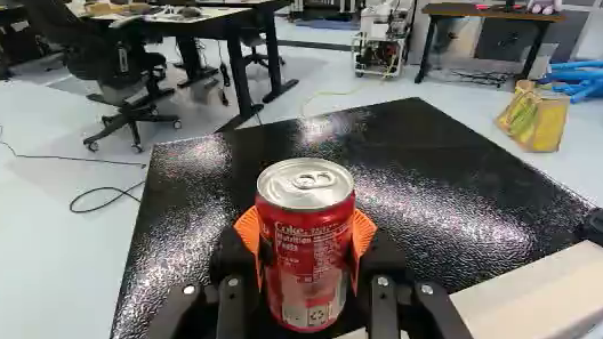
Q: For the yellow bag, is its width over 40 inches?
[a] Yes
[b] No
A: b
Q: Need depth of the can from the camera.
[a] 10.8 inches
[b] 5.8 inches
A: b
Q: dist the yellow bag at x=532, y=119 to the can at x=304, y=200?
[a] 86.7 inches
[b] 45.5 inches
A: a
